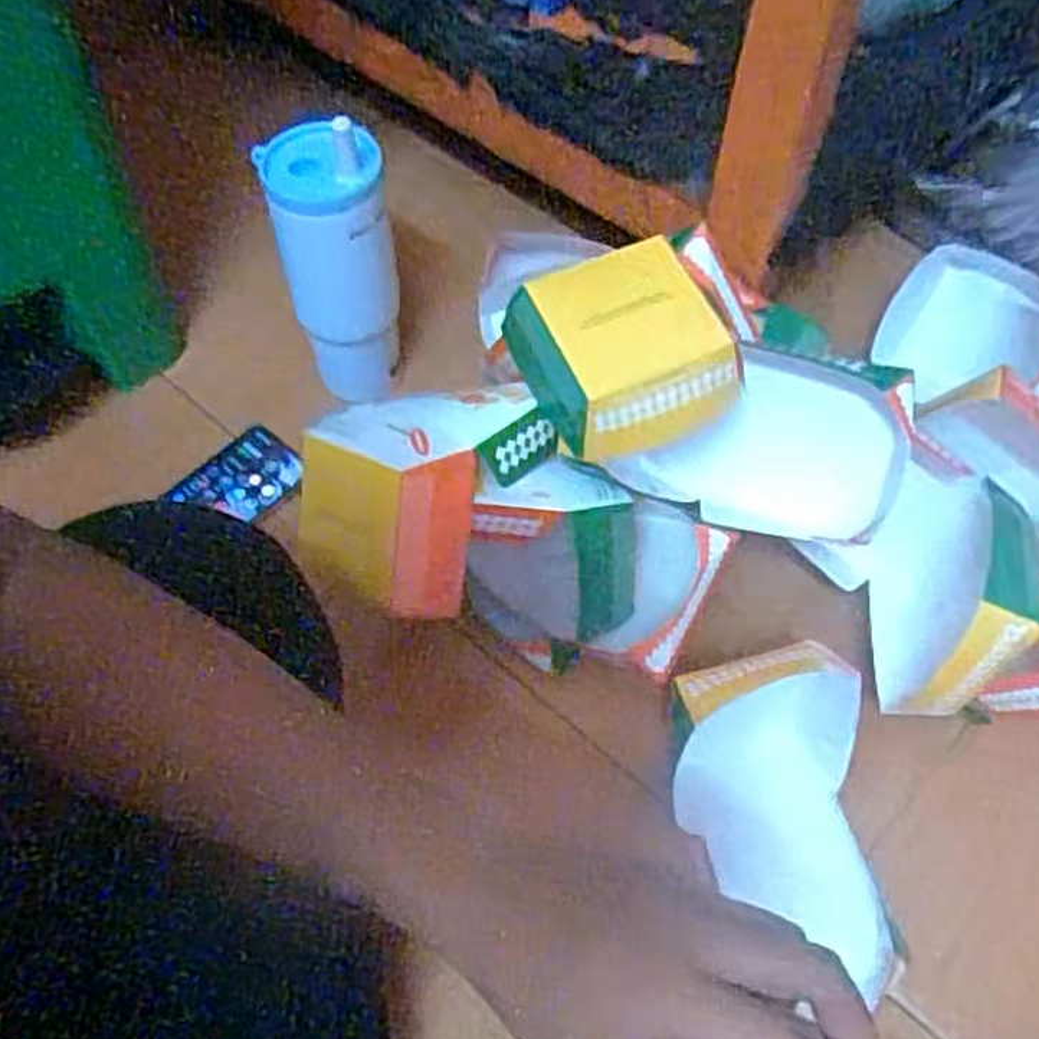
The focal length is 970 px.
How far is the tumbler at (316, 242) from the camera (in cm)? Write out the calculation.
Endpoints: (307, 121), (384, 397)
True size ≈ 22.0 cm
Apparent size = √((384 - 307)² + (397 - 121)²) = 287 px
Depth = focal length · true size / apparent size = 970 · 22.0 / 287 = 74.4 cm
